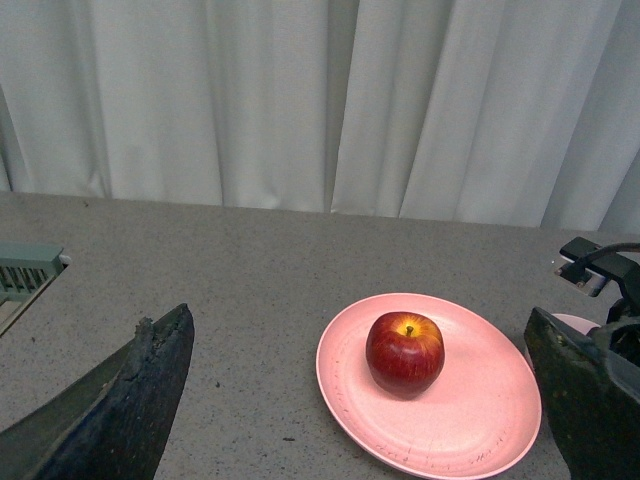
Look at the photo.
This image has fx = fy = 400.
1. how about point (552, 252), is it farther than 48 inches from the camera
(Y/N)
N
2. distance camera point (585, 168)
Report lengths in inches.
27.3 inches
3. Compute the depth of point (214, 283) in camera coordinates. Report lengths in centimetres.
54.7 centimetres
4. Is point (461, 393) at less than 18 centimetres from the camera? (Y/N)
N
